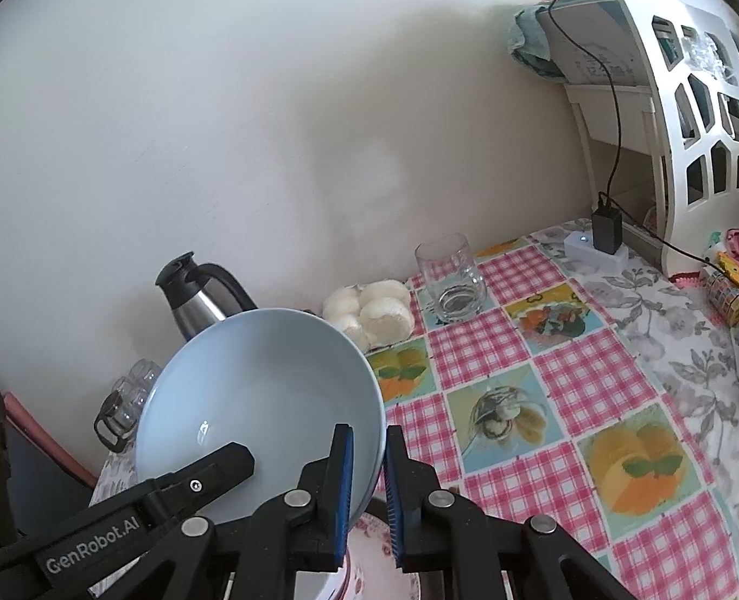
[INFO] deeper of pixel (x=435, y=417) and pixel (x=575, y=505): pixel (x=435, y=417)
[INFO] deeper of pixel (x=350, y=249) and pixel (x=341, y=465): pixel (x=350, y=249)
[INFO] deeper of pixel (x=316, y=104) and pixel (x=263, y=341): pixel (x=316, y=104)
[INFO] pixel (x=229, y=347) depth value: 16.2 cm
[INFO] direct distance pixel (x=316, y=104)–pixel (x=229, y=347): 52.1 cm
